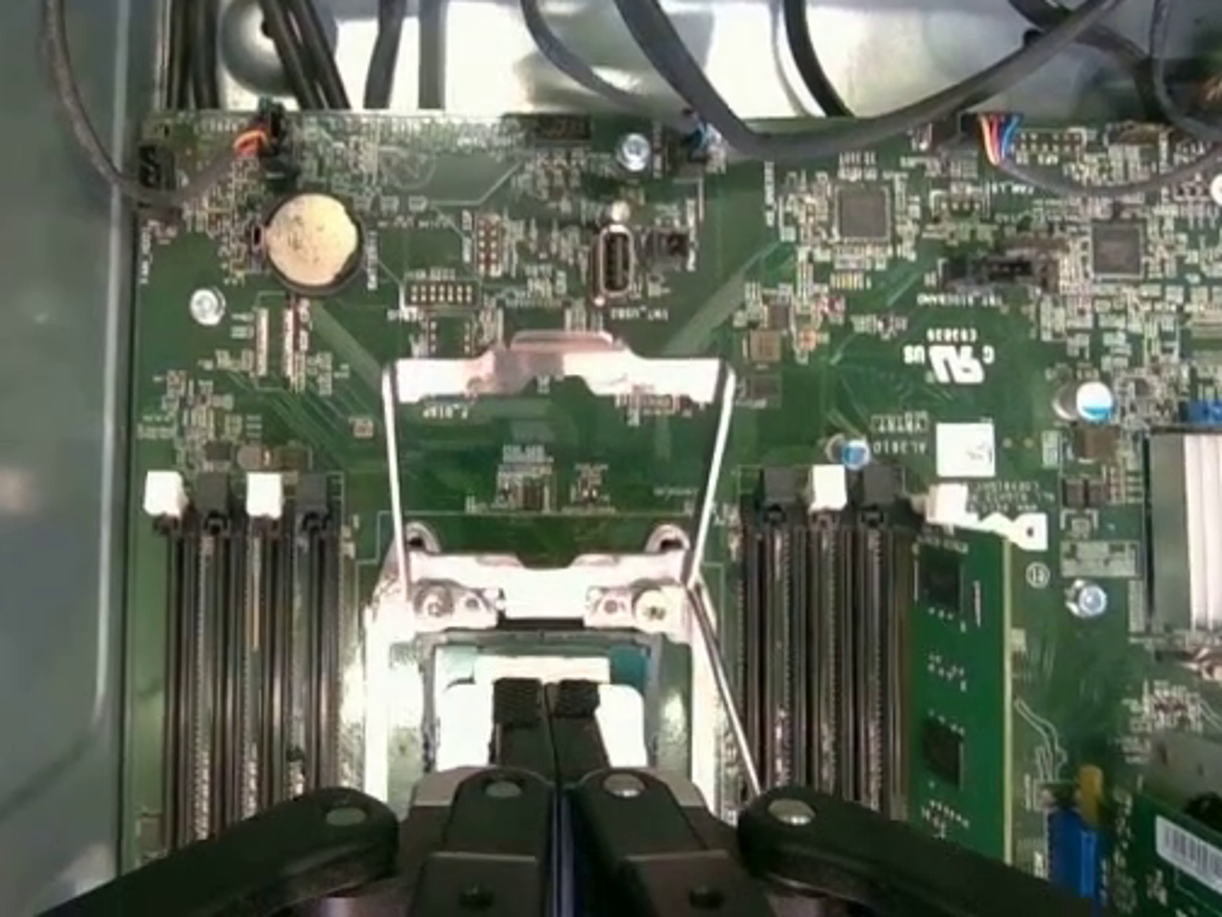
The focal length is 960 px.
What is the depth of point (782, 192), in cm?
21.6
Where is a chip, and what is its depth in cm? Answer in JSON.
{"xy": [860, 204], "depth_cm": 21.5}
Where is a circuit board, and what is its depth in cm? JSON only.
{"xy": [957, 656], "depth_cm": 18.7}
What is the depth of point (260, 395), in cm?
21.1
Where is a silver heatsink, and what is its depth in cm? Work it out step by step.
Location: (1208, 475)
Endpoints: (1209, 434), (1209, 632)
Apparent size = 632 − 434 = 198 px
True size ≈ 4.2 cm
Distance from the camera = focal length × true size / apparent size = 960 × 4.2 / 198 = 20.4 cm
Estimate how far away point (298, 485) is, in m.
0.193
